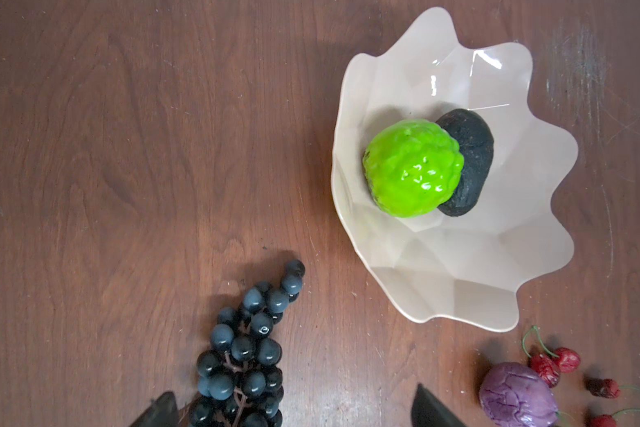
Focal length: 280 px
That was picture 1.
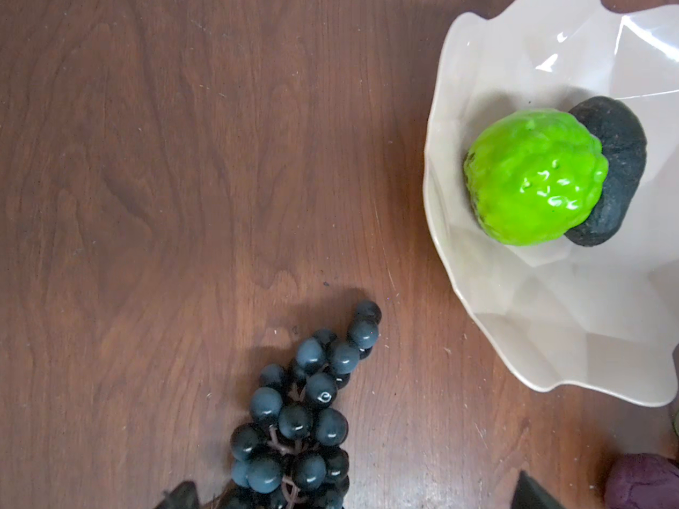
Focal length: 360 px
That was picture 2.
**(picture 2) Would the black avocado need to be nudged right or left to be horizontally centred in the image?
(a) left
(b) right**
(a) left

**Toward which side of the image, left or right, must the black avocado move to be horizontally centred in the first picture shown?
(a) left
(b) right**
(a) left

